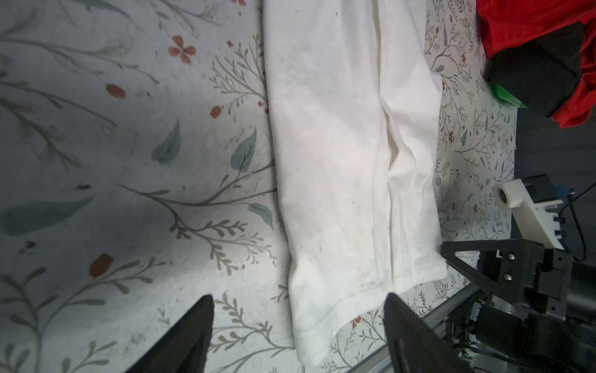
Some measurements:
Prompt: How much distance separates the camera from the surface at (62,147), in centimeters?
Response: 9.9

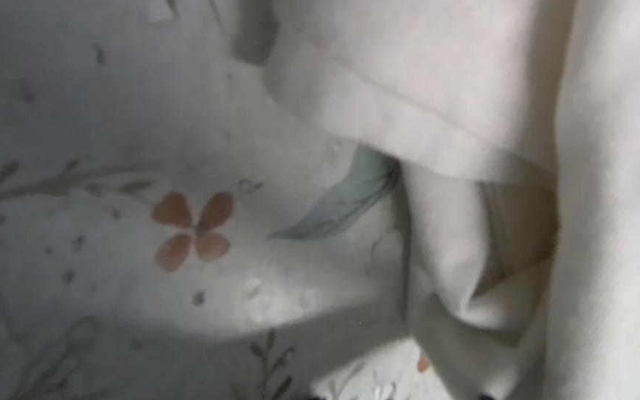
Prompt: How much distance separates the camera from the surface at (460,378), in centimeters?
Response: 9.5

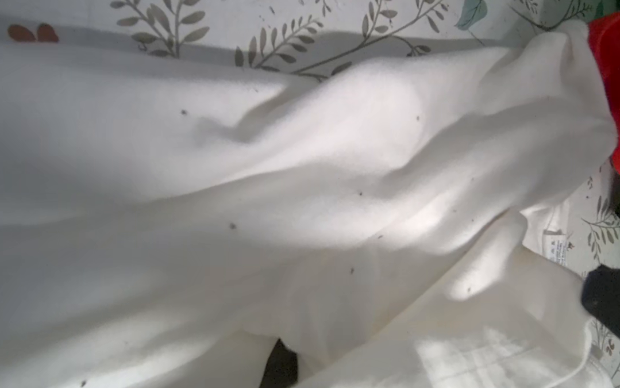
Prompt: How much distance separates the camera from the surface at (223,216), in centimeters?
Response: 13.1

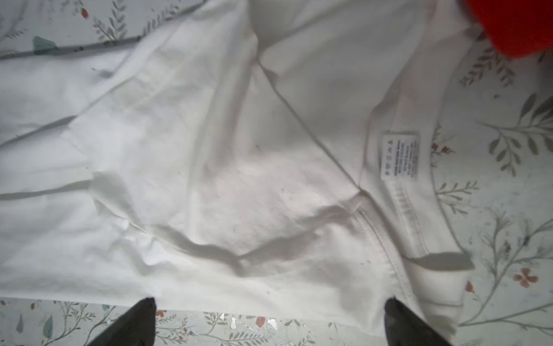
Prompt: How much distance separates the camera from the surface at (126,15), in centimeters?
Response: 20.3

